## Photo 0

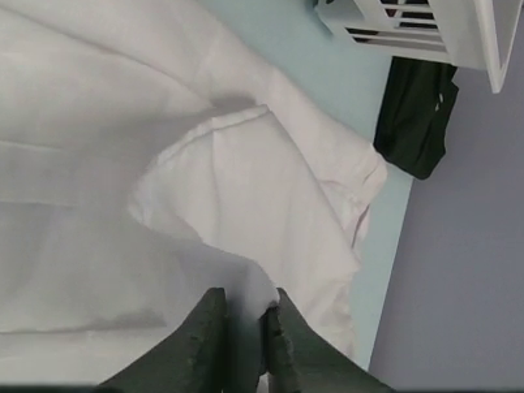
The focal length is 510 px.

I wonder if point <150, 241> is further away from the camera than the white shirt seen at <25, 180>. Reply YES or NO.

YES

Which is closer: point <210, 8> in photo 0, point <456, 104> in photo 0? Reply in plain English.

Between point <210, 8> in photo 0 and point <456, 104> in photo 0, the one closer to the camera is point <210, 8> in photo 0.

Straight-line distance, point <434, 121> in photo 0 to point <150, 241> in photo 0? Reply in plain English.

The distance of point <434, 121> in photo 0 from point <150, 241> in photo 0 is about 23.3 inches.

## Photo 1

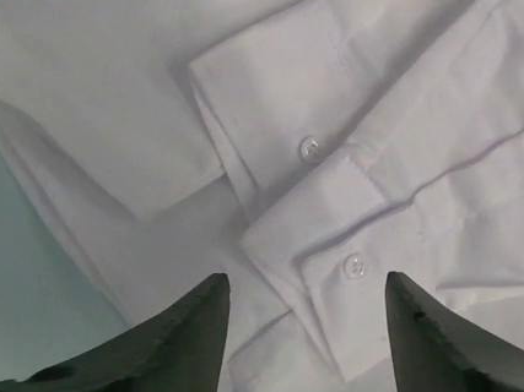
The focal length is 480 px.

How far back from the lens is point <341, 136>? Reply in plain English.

The distance from the camera to point <341, 136> comes out to 7.9 inches.

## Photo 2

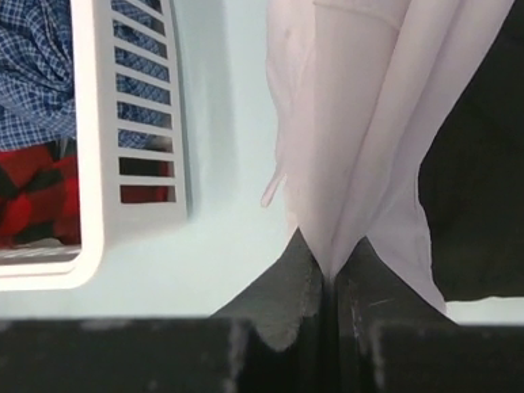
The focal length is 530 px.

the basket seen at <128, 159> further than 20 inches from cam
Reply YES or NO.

NO

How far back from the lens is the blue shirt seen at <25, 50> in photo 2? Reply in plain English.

Looking through the camera, the blue shirt seen at <25, 50> in photo 2 is about 14.9 inches away.

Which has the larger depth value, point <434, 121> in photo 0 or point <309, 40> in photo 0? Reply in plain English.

Checking point <434, 121> in photo 0 against point <309, 40> in photo 0, the farther from the camera turns out to be point <434, 121> in photo 0.

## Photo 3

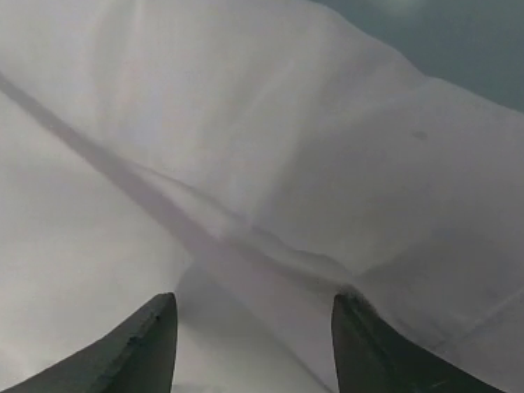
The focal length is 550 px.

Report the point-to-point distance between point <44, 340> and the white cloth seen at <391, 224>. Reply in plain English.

The vector from point <44, 340> to the white cloth seen at <391, 224> has a length of 5.7 inches.

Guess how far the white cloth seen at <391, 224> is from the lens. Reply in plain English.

As far as I can tell, the white cloth seen at <391, 224> is 5.6 inches from the camera.

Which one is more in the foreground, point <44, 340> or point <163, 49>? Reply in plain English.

Of point <44, 340> and point <163, 49>, the shallower in depth is point <163, 49>.

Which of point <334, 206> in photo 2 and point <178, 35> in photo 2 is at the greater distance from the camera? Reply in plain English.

Of point <334, 206> in photo 2 and point <178, 35> in photo 2, the one with the larger depth is point <178, 35> in photo 2.

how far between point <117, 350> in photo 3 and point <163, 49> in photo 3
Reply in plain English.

The real-world distance between point <117, 350> in photo 3 and point <163, 49> in photo 3 is approximately 3.7 inches.

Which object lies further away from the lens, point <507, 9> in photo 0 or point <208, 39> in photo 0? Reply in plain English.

In terms of distance to the camera, between point <507, 9> in photo 0 and point <208, 39> in photo 0 the larger belongs to point <507, 9> in photo 0.

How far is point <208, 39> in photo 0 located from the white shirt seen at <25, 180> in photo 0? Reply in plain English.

A straight line from point <208, 39> in photo 0 to the white shirt seen at <25, 180> in photo 0 would be 5.4 inches long.

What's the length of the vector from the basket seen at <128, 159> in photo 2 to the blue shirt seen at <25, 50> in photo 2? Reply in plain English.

The basket seen at <128, 159> in photo 2 and the blue shirt seen at <25, 50> in photo 2 are 3.9 inches apart.

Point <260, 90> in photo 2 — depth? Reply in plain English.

Point <260, 90> in photo 2 sits 17.8 inches from the camera.

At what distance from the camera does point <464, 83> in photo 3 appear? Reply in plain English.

Point <464, 83> in photo 3 is at a depth of 5.4 inches.

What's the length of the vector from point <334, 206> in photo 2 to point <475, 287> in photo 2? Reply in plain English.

The distance from point <334, 206> in photo 2 to point <475, 287> in photo 2 is 11.5 inches.

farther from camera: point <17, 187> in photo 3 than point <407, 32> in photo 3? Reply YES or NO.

YES

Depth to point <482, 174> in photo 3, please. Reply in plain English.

Measured from the camera, point <482, 174> in photo 3 is 5.1 inches away.

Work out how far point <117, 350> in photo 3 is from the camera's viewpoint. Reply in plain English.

In camera coordinates, point <117, 350> in photo 3 has a depth of 3.9 inches.

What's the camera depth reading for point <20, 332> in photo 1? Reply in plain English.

Relative to the camera, point <20, 332> in photo 1 sits at a depth of 8.4 inches.

